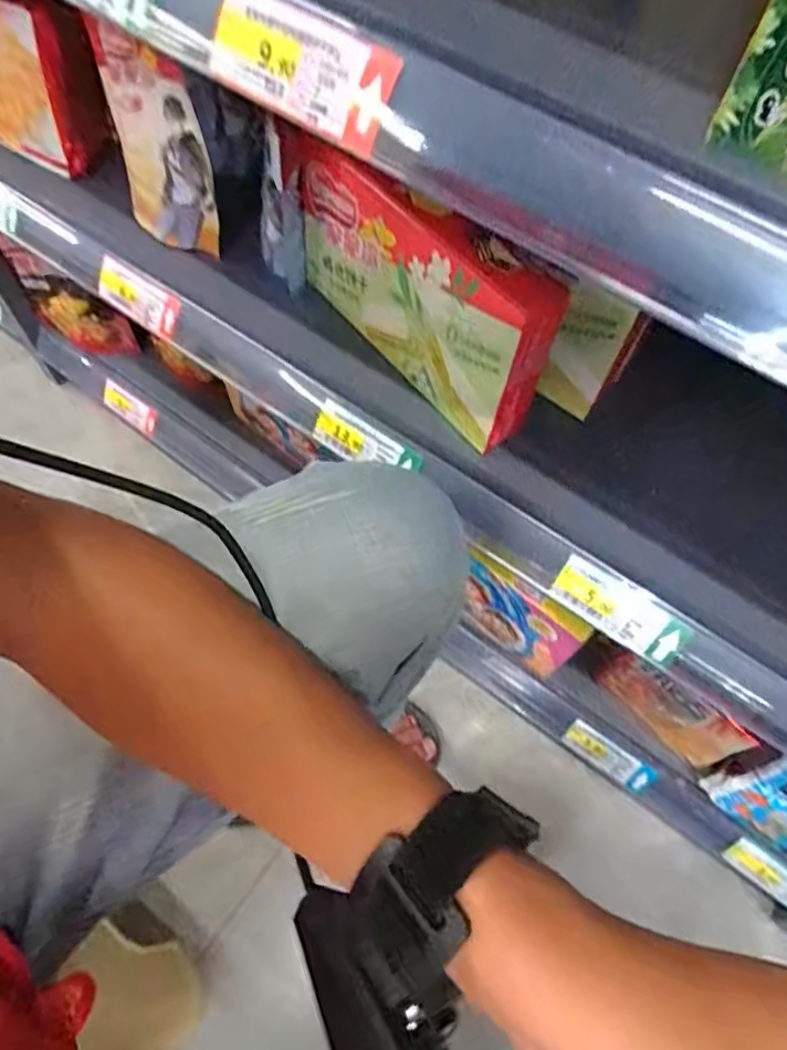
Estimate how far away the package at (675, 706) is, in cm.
61.4
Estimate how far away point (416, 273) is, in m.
0.443
